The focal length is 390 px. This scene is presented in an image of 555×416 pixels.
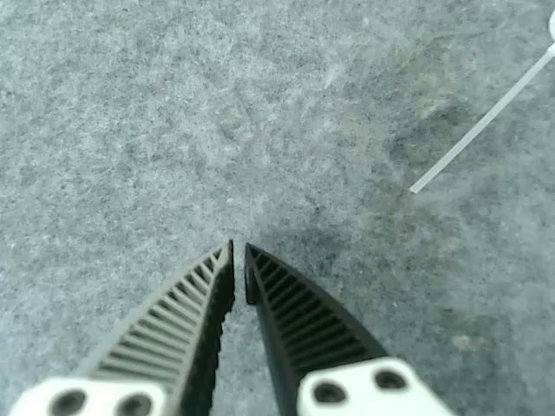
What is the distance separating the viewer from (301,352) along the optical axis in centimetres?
9.0

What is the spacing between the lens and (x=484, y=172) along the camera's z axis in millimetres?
146

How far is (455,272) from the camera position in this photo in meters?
0.140

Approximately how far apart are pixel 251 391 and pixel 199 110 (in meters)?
0.107

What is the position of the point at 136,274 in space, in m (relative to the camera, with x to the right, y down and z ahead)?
(-0.052, 0.023, 0.145)

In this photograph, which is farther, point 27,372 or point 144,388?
point 27,372

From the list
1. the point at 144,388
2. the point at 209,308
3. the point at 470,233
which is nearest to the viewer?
the point at 144,388

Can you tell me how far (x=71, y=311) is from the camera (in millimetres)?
144

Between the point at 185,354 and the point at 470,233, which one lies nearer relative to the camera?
the point at 185,354

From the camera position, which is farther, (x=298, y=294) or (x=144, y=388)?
(x=298, y=294)

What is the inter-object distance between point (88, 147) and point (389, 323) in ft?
0.435

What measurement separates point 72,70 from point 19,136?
34mm

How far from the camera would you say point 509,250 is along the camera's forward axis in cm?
14.0

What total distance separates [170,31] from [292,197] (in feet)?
0.287

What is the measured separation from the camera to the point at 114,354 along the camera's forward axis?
89mm

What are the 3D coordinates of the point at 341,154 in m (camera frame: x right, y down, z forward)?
(0.025, -0.022, 0.150)

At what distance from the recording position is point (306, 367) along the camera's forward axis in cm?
8.5

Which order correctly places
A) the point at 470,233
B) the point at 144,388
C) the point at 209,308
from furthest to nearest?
1. the point at 470,233
2. the point at 209,308
3. the point at 144,388

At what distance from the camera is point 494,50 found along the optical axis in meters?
0.156

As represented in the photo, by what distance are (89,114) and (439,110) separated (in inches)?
5.45

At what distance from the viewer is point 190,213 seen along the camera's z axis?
149 millimetres

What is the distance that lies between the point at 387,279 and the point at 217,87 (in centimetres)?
9.9

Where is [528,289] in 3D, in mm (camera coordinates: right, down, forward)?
(89, 27, 138)
